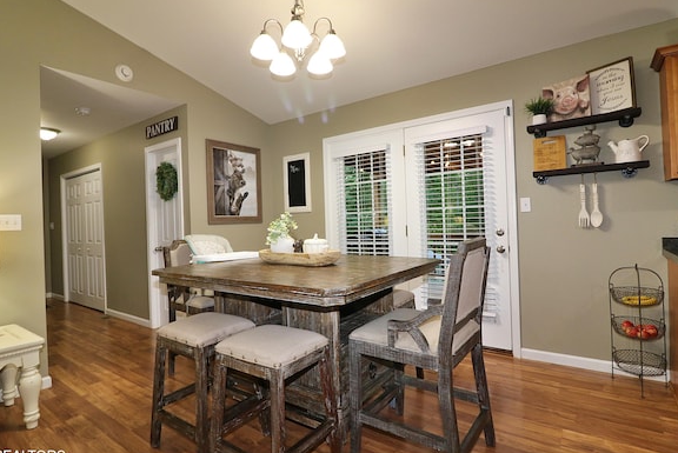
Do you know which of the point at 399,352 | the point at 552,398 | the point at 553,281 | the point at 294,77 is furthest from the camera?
the point at 294,77

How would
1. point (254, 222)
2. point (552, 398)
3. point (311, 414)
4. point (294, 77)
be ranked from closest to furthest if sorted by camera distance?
point (311, 414) < point (552, 398) < point (294, 77) < point (254, 222)

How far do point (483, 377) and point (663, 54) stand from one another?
2.19m

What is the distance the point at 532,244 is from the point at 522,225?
0.55 feet

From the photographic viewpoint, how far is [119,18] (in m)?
3.03

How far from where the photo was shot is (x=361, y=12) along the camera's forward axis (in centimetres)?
268

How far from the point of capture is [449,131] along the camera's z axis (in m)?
3.28

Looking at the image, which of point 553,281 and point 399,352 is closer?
point 399,352

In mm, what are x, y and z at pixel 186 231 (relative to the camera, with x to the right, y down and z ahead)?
(-1556, 48, 3792)

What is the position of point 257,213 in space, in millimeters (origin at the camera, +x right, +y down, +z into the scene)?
(-968, -153, 4400)

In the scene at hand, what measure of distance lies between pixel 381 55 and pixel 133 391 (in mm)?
3193

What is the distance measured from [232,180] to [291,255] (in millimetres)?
2345

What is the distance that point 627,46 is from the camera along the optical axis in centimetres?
256

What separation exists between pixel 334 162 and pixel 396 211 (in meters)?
0.92

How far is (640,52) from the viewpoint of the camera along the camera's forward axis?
2.52 metres

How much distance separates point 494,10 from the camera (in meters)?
2.53

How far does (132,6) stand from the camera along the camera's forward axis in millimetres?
2884

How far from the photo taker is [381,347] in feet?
5.52

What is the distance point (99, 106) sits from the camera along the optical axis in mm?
3711

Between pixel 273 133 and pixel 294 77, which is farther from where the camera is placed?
pixel 273 133

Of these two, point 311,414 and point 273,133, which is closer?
point 311,414

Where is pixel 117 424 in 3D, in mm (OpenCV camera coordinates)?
(-1297, 1155, 2166)

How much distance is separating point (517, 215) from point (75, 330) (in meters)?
4.77
